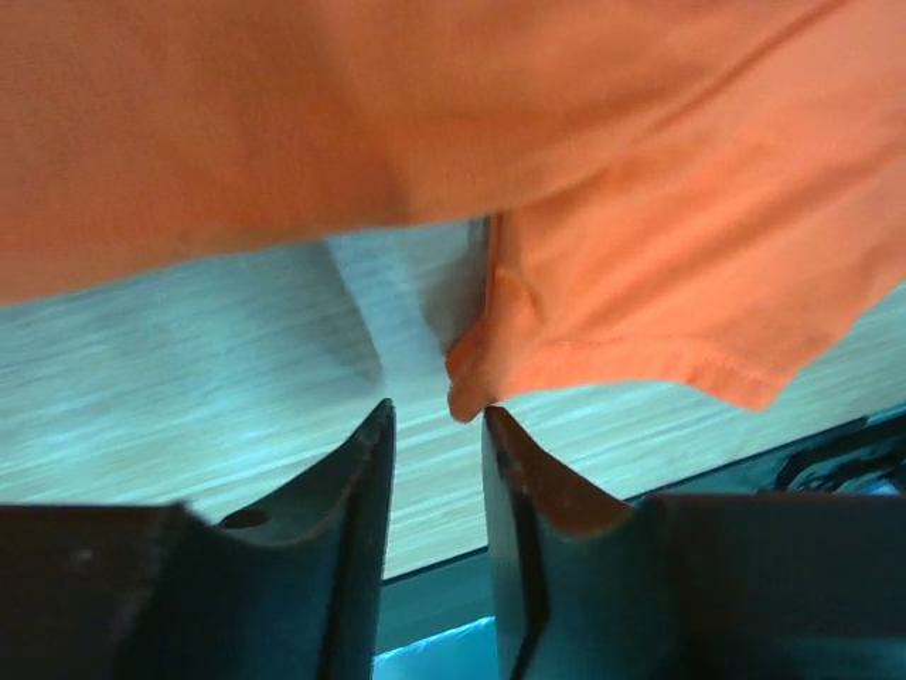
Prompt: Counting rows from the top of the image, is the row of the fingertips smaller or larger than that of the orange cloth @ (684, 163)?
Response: The row number is larger for the fingertips.

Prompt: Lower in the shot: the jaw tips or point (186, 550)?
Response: Point (186, 550) is lower in the shot.

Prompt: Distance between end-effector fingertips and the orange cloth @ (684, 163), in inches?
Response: About 3.3 inches straight-line.

